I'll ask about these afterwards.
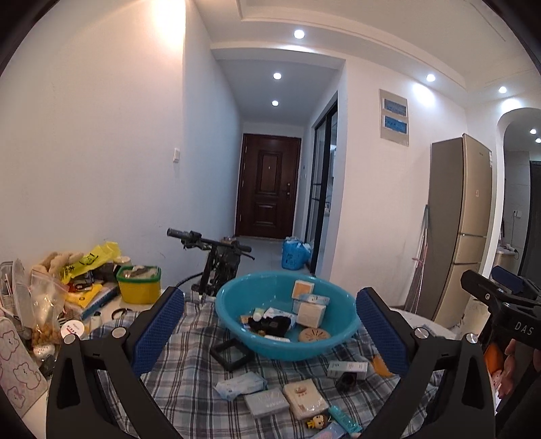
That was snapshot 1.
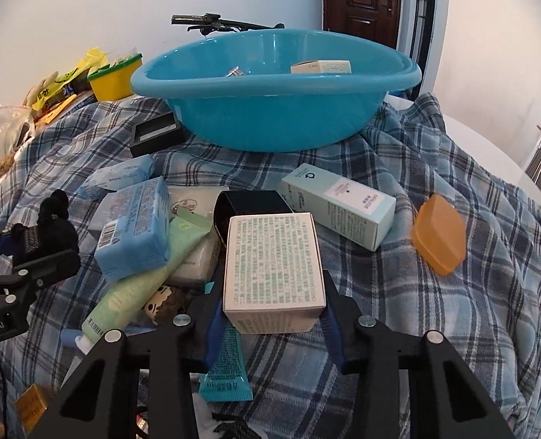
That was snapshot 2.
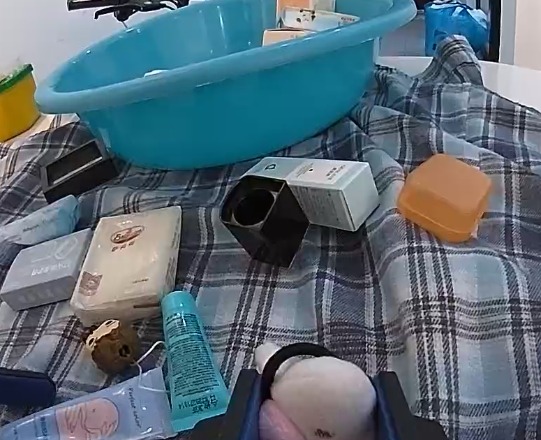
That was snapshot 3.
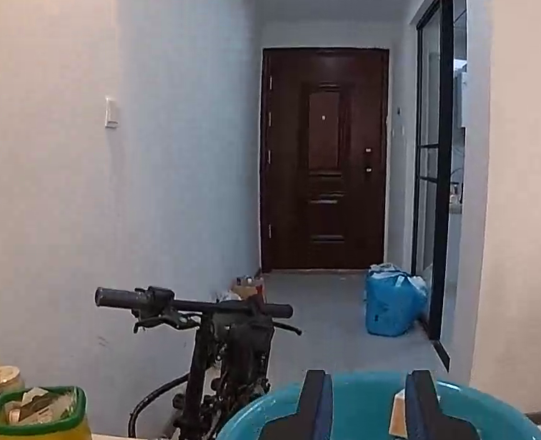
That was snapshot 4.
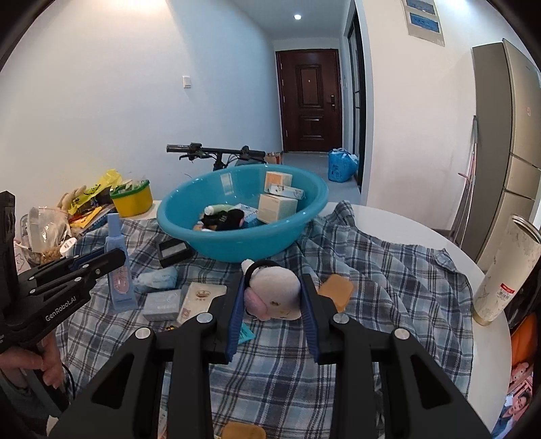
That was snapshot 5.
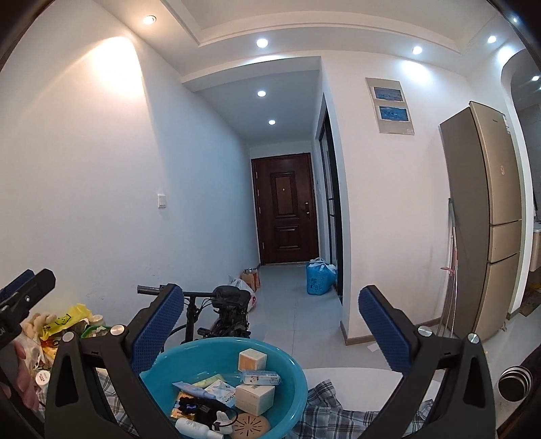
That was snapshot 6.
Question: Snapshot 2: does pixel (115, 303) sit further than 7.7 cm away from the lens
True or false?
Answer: True.

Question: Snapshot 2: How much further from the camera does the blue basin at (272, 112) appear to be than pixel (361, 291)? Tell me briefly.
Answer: Roughly 3.2 cm.

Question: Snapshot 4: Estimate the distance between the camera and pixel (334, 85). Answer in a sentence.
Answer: I'd say 400.3 cm.

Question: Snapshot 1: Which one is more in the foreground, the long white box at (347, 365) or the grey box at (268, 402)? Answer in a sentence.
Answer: The nearer one is the grey box.

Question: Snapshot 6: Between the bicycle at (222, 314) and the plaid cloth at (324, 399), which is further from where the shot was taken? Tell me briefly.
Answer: Looks like the bicycle.

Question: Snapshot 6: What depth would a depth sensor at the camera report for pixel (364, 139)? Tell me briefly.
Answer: About 127.3 cm.

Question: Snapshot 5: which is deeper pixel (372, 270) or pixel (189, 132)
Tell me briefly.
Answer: Pixel (189, 132).

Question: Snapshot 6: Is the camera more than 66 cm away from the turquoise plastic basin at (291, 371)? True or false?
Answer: False.

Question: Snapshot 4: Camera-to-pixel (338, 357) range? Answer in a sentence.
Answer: The camera is 239.9 cm from pixel (338, 357).

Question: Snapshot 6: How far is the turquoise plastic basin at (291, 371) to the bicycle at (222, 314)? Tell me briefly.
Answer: Straight line: 100.3 cm.

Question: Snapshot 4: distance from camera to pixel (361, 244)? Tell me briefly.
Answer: Approximately 417.0 cm.

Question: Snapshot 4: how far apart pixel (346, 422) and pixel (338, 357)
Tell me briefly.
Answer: Around 198.8 cm.

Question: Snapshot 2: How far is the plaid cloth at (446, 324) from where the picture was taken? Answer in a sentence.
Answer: I'd estimate 9.2 cm.

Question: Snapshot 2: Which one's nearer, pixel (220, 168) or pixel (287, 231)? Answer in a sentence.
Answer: Pixel (287, 231) is closer.

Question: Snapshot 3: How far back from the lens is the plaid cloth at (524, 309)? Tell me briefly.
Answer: Roughly 14.6 cm.

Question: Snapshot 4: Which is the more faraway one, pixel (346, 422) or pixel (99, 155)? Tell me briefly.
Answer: Probably pixel (99, 155).

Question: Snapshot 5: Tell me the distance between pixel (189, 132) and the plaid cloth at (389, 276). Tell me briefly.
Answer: Around 144.0 cm.

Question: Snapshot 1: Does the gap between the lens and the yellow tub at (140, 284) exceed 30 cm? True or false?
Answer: True.

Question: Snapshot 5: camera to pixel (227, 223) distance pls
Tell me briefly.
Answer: About 41.5 cm.

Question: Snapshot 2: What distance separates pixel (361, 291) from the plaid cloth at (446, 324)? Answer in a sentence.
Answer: The distance is about 5.9 cm.

